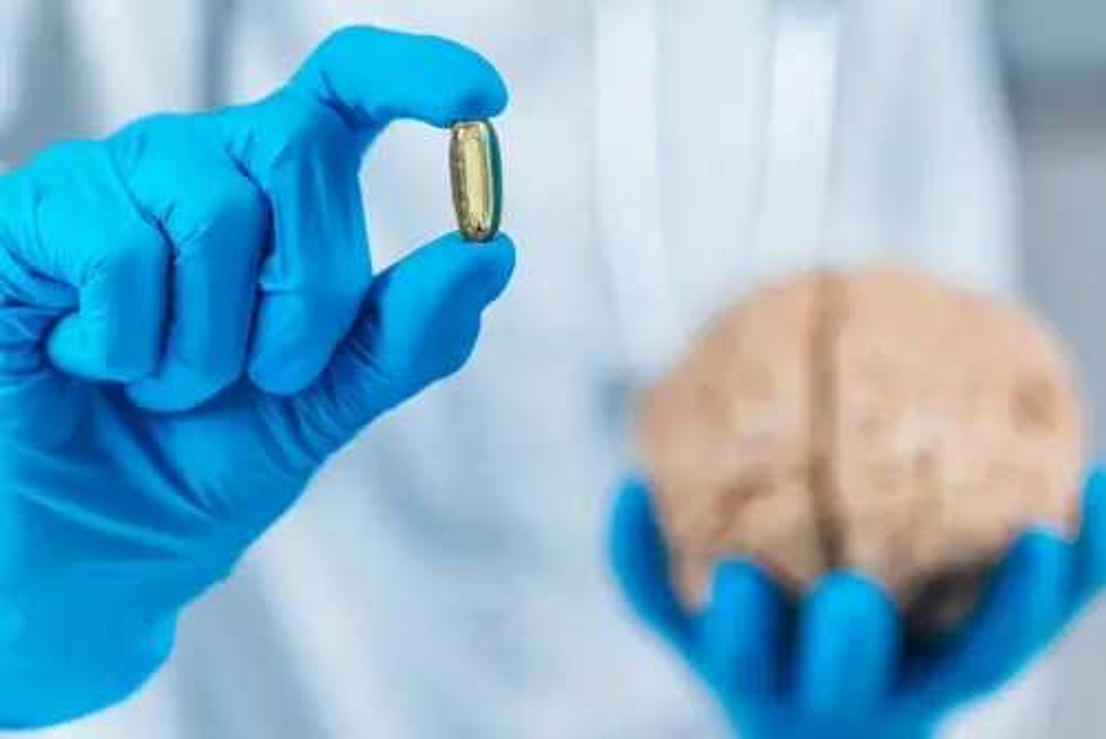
camera depth of the human brain model (cm)	74.4
depth reading for the spot at (105, 332) (cm)	73.0
camera range to the spot at (790, 337) (cm)	77.0
estimated depth of the spot at (330, 129) (cm)	74.6
